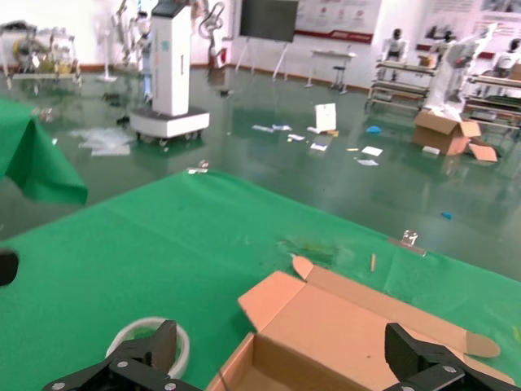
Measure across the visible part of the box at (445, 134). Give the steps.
True span ≈ 39.1 cm
Edge pixels: (442, 153), (449, 119)
Span in pixels = √((449 − 442)² + (153 − 119)²) = 35 px
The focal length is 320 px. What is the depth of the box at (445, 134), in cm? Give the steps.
Depth = focal length × true span / span in pixels = 320 × 39.1 / 35 = 357.5 cm
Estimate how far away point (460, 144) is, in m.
3.700
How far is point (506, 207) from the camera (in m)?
2.825
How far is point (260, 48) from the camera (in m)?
7.559
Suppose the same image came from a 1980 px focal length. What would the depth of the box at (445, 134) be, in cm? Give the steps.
Depth = focal length × true span / span in pixels = 1980 × 39.1 / 35 = 2211.9 cm
